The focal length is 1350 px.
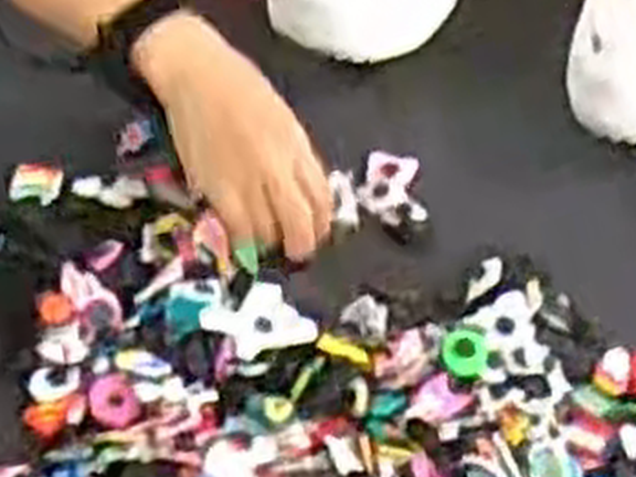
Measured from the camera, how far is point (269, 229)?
750mm

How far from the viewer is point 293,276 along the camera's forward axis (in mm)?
757

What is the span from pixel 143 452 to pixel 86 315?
0.095 meters

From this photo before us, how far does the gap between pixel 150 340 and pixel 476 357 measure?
0.571ft

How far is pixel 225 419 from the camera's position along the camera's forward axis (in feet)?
2.269

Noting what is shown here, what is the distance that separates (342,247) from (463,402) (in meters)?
0.139

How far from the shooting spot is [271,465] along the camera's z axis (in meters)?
0.658

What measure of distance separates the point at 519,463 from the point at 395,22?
0.337 metres

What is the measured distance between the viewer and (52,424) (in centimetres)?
68.2

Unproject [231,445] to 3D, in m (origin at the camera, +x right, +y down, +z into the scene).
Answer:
(-0.042, 0.100, 0.659)

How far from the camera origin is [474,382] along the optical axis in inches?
28.18

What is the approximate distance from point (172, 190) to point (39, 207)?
0.252 ft

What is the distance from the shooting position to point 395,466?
2.164 ft

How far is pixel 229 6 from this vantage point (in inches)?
45.75

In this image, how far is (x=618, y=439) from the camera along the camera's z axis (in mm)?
684

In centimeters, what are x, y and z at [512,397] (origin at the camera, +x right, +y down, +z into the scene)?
(10.3, 8.4, 71.0)

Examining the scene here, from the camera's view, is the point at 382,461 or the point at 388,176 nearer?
the point at 382,461

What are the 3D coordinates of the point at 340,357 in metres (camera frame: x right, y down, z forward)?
(0.012, 0.062, 0.710)

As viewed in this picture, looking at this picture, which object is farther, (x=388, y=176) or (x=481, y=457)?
(x=388, y=176)

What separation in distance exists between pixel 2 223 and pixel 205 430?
0.612 feet
